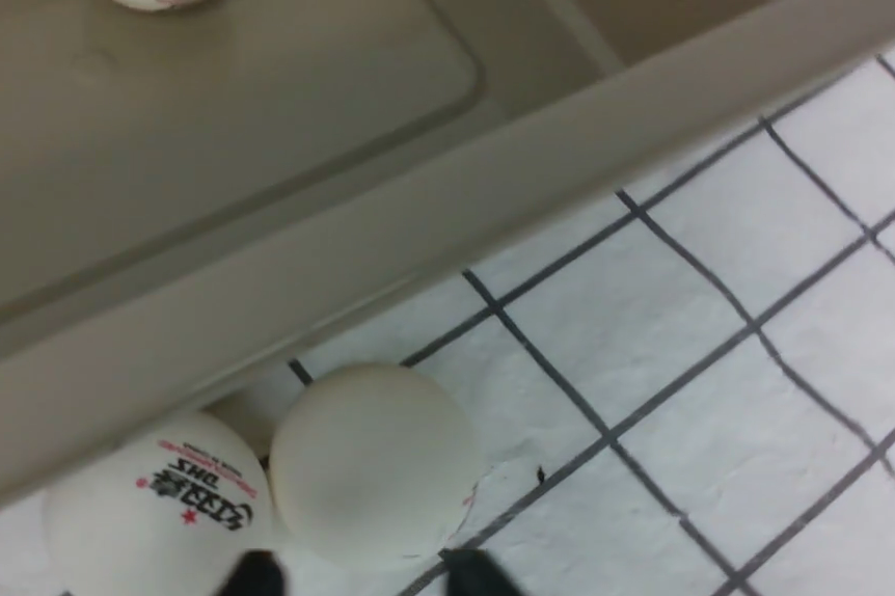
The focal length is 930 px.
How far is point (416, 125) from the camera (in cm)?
23.5
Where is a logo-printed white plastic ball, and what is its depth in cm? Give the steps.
Position in the image: (158, 517)
Opposite edges: (65, 582), (264, 473)
Apparent size = √((264 - 65)² + (582 - 473)²) = 227 px
Actual size ≈ 3.7 cm
Distance = focal length × actual size / apparent size = 930 × 3.7 / 227 = 15.2 cm
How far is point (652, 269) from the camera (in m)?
0.230
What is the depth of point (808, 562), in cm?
20.6
